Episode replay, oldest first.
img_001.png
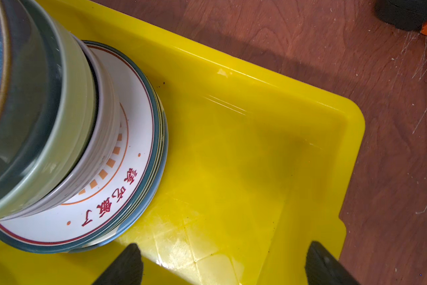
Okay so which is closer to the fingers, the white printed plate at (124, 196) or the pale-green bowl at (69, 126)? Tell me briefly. The pale-green bowl.
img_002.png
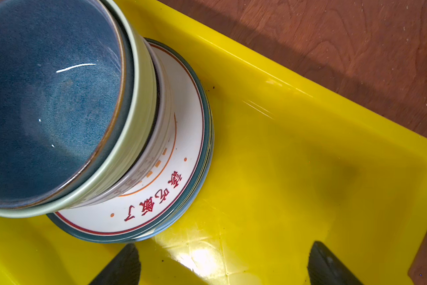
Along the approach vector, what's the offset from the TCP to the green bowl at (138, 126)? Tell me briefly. 0.068 meters.
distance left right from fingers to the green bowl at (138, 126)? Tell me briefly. Just about 0.053 meters to the left.
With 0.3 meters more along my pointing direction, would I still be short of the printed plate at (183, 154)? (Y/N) N
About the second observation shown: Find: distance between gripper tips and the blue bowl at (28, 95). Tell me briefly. I estimate 0.208 meters.
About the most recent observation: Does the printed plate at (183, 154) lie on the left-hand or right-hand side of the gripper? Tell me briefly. Left, no doubt.
